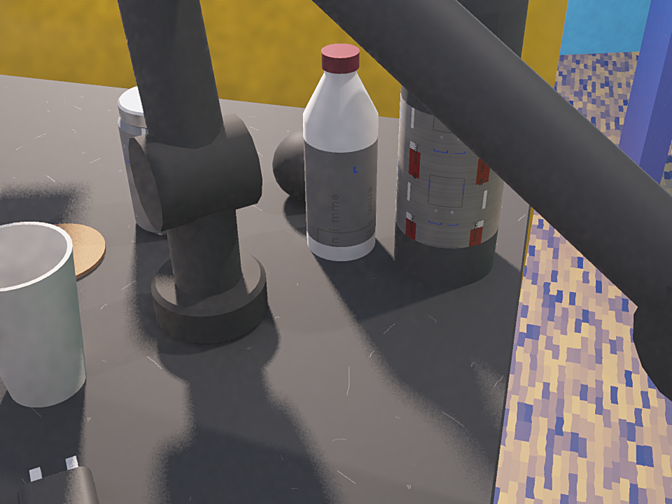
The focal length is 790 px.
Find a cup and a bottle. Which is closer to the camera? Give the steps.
Cup: at (39, 315), depth ≈ 50.7 cm
Bottle: at (340, 159), depth ≈ 63.9 cm
Compare the depths: 50.7 < 63.9
Closer to the camera: cup
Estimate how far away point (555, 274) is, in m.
2.20
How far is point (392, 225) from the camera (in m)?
0.74
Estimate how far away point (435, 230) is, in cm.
63.6
